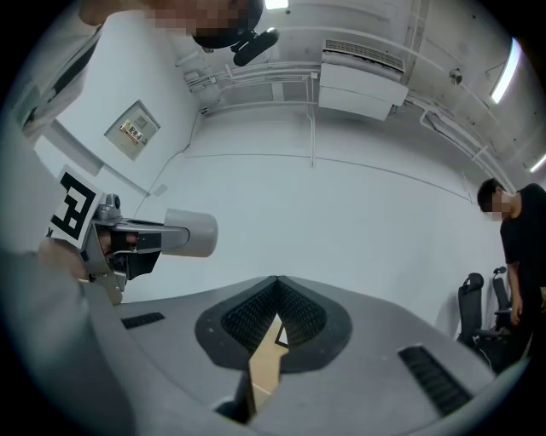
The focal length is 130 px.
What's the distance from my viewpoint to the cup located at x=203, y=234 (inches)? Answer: Roughly 7.4 in.
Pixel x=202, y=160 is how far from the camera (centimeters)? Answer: It's about 138.1 cm away.
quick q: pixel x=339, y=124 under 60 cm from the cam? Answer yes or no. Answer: No
